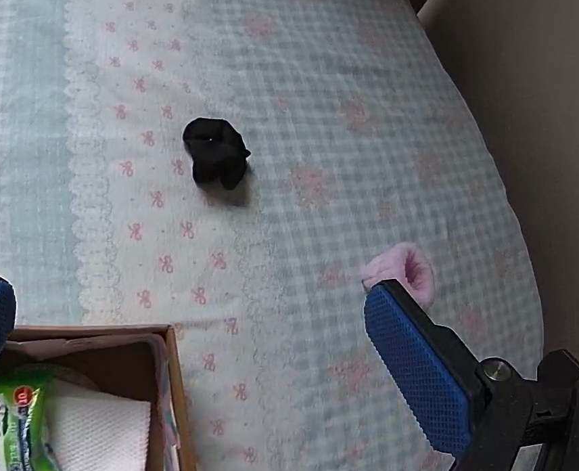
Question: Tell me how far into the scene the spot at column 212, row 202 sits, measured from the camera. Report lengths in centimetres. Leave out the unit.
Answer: 38.7

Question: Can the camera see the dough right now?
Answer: No.

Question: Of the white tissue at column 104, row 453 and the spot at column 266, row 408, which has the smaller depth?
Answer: white tissue at column 104, row 453

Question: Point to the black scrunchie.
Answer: column 216, row 153

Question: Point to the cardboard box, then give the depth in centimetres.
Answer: column 185, row 439, 23.9 cm

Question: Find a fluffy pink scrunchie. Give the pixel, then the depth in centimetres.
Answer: column 412, row 271, 40.2 cm

